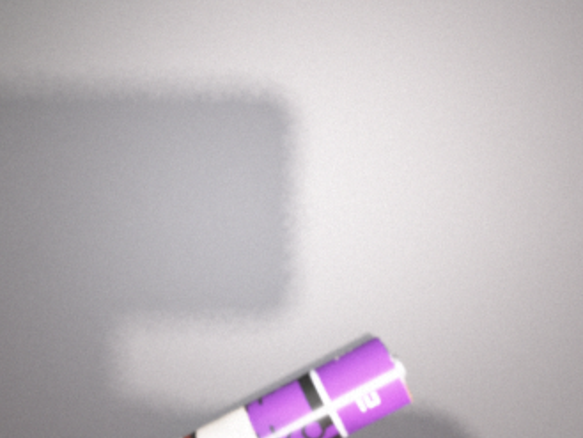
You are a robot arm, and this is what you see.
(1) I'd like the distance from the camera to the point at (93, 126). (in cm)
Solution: Approx. 19.0cm
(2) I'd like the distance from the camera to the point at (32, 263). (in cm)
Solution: Approx. 19.1cm
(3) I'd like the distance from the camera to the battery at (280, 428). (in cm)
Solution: Approx. 18.0cm
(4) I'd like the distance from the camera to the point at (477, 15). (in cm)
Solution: Approx. 19.4cm
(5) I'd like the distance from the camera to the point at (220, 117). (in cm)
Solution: Approx. 19.2cm
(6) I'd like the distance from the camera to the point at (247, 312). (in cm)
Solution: Approx. 19.3cm
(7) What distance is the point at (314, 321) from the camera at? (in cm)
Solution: Approx. 19.4cm
